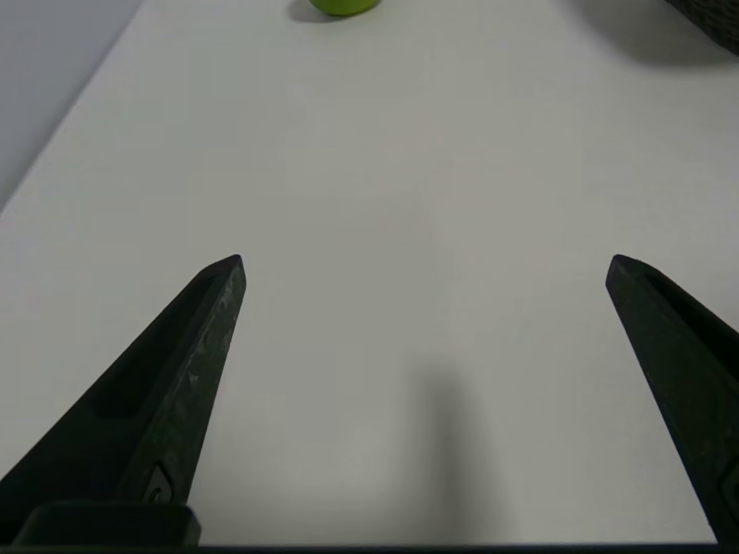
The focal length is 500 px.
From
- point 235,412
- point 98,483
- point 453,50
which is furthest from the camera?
point 453,50

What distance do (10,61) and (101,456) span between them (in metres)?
0.384

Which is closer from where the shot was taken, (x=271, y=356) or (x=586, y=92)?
(x=271, y=356)

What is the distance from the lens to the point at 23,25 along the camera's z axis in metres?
0.354

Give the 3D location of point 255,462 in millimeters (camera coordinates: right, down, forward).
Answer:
(-44, 73, 196)

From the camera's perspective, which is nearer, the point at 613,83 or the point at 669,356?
the point at 669,356

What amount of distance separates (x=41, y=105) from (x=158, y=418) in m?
0.390

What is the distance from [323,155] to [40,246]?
17.5cm

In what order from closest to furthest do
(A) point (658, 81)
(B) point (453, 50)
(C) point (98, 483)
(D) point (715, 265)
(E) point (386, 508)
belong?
(C) point (98, 483), (E) point (386, 508), (D) point (715, 265), (A) point (658, 81), (B) point (453, 50)

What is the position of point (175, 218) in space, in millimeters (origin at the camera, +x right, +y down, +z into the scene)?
(-113, -34, 292)

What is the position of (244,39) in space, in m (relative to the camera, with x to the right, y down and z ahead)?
(-0.108, -0.206, 0.429)

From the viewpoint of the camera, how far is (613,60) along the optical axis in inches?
13.59

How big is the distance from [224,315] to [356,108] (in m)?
0.268

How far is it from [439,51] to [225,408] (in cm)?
30.7

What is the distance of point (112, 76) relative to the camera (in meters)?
0.413

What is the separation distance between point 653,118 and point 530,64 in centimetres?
9.9

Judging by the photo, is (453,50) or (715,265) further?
(453,50)

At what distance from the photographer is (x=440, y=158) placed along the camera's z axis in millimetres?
299

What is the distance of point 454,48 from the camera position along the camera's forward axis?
0.379 meters

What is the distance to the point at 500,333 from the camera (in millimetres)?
218

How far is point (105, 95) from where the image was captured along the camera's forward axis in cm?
39.6

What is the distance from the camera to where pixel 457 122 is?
0.321m

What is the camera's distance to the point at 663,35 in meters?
0.359
